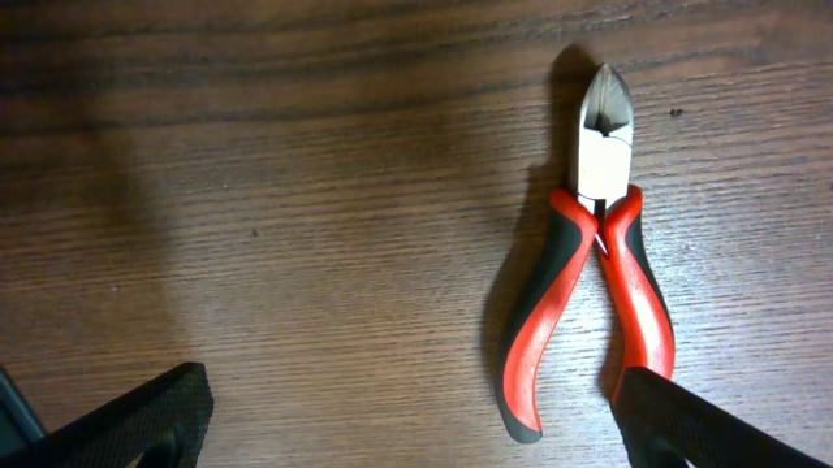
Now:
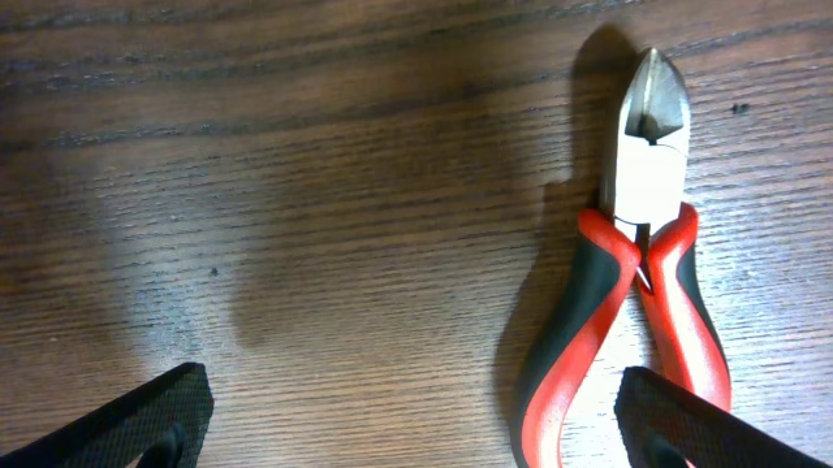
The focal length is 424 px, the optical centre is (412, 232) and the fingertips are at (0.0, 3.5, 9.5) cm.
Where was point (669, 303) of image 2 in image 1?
[622, 267]
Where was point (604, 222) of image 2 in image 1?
[571, 199]
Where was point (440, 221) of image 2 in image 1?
[441, 196]
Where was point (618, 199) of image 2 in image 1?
[580, 179]
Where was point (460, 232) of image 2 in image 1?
[456, 205]
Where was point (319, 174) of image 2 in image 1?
[346, 154]
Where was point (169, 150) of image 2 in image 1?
[228, 131]
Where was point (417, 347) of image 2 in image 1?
[418, 304]
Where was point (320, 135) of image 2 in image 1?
[349, 123]
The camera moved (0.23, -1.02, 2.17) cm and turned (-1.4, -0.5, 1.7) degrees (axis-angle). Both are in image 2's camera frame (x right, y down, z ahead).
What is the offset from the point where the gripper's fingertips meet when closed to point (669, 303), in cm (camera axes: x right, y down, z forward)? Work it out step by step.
In image 1: (622, 267)
Lens distortion: small
Corrected for the turn = (622, 267) rotated by (1.4, 0.5, -1.7) degrees = (627, 250)
Disparity in y = 250 − 303 = -53 px
Pixels from centre = 250 − 232 = 18 px
Depth = (focal length × move down − pixels from centre × move ahead) ÷ disparity = (424 × (-1.02) − 18 × 2.17) ÷ (-53) = (-432.48 − 39.06) ÷ (-53) = -471.54 ÷ (-53) = 8.9 cm
Right of the camera = (x − centre x) × depth ÷ focal length = (669 − 412) × 8.9 ÷ 424 = 5.4 cm
Down from the camera = (y − centre y) × depth ÷ focal length = (303 − 232) × 8.9 ÷ 424 = 1.5 cm
From the fingertips = (right, down, depth) − fingertips = (5.4, 1.5, 8.9) − (0.0, 3.5, 9.5) = (5.4, -2.0, -0.6) cm
Would closing now pinch that exact spot? no
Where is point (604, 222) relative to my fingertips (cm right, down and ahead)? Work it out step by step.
In image 1: (571, 199)
Lens distortion: small
Corrected for the turn = (571, 199) rotated by (1.4, 0.5, -1.7) degrees = (574, 184)
Disparity in y = 184 − 222 = -38 px
Pixels from centre = 184 − 232 = -48 px
Depth = (focal length × move down − pixels from centre × move ahead) ÷ disparity = (424 × (-1.02) − (-48) × 2.17) ÷ (-38) = (-432.48 − (-104.16)) ÷ (-38) = -328.32 ÷ (-38) = 8.6 cm
Right of the camera = (x − centre x) × depth ÷ focal length = (604 − 412) × 8.6 ÷ 424 = 3.9 cm
Down from the camera = (y − centre y) × depth ÷ focal length = (222 − 232) × 8.6 ÷ 424 = -0.2 cm
From the fingertips = (right, down, depth) − fingertips = (3.9, -0.2, 8.6) − (0.0, 3.5, 9.5) = (3.9, -3.7, -0.9) cm
Would closing now pinch that exact spot? no
